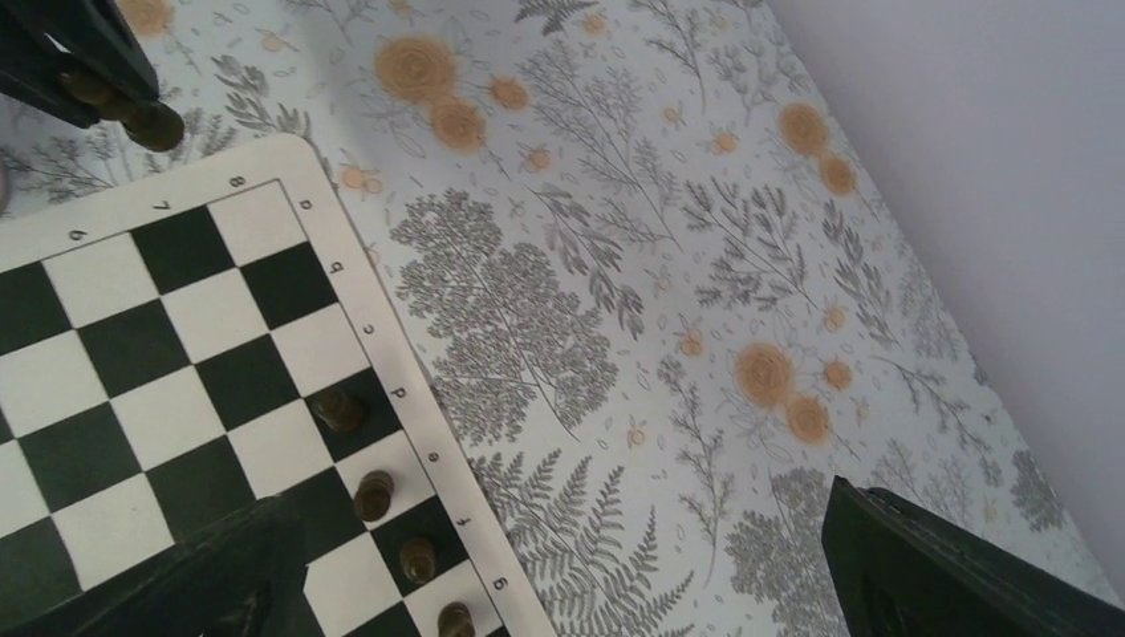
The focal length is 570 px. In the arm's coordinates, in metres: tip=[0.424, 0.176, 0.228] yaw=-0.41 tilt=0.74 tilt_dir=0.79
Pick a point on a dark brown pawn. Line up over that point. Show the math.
Dark brown pawn: at (377, 485)
Where the gripper would land: (453, 480)
Error right in the image ≈ -0.037 m
Error up in the image ≈ -0.001 m
Image right, in the arm's axes = (cos(yaw), sin(yaw)) = (cos(-0.41), sin(-0.41)) = (0.917, -0.399)
Image up, in the arm's axes = (-sin(yaw), cos(yaw)) = (0.399, 0.917)
Move = error right × image right + error up × image up = -0.037 × (0.917, -0.399) + (-0.001) × (0.399, 0.917) = (-0.034, 0.014) m
New position = tip + move = (0.424, 0.176) + (-0.034, 0.014) = (0.390, 0.190) m
Distance to move = √((-0.034)² + 0.014²) = 0.037 m
Lined up before the move (within 0.02 m)? 0.037 ≥ 0.02, so no
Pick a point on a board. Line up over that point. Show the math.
Board: at (197, 311)
Where the gripper would land: (453, 480)
Error right in the image ≈ -0.129 m
Error up in the image ≈ 0.080 m
Image right, in the arm's axes = (cos(yaw), sin(yaw)) = (cos(-0.41), sin(-0.41)) = (0.917, -0.399)
Image up, in the arm's axes = (-sin(yaw), cos(yaw)) = (0.399, 0.917)
Move = error right × image right + error up × image up = -0.129 × (0.917, -0.399) + 0.080 × (0.399, 0.917) = (-0.086, 0.125) m
New position = tip + move = (0.424, 0.176) + (-0.086, 0.125) = (0.338, 0.301) m
Distance to move = √((-0.086)² + 0.125²) = 0.152 m
Lined up before the move (within 0.02 m)? 0.152 ≥ 0.02, so no
